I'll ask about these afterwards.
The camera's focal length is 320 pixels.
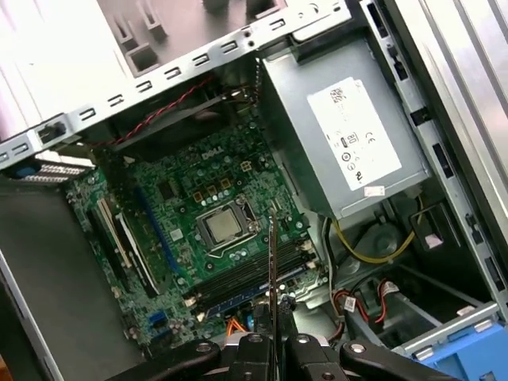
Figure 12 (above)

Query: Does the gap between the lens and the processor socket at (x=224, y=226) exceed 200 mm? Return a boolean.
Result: true
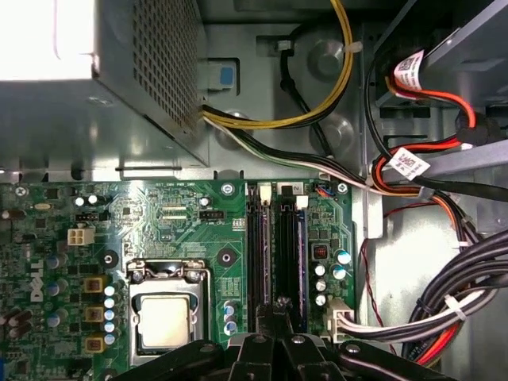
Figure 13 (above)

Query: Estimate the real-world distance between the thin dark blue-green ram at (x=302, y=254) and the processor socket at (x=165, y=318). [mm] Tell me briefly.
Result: 92 mm or so.
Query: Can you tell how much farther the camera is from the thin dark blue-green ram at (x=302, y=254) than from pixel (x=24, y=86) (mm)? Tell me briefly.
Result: 119 mm, approximately.
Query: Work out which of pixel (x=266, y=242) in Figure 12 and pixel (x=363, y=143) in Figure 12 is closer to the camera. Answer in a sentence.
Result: Pixel (x=363, y=143) in Figure 12 is nearer.
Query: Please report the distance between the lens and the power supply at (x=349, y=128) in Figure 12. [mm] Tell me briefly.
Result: Somewhere near 235 mm.
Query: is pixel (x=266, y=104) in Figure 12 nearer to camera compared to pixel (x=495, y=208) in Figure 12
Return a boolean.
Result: false
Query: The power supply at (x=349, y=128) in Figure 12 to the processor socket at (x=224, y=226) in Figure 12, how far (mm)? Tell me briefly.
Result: Close to 193 mm.
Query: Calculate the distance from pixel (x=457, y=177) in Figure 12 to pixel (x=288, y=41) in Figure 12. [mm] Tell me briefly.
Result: 158 mm
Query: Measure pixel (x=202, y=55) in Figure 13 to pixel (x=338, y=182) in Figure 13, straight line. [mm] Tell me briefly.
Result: About 115 mm apart.
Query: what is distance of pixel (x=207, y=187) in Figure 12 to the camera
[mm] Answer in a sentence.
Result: Pixel (x=207, y=187) in Figure 12 sits about 375 mm away.
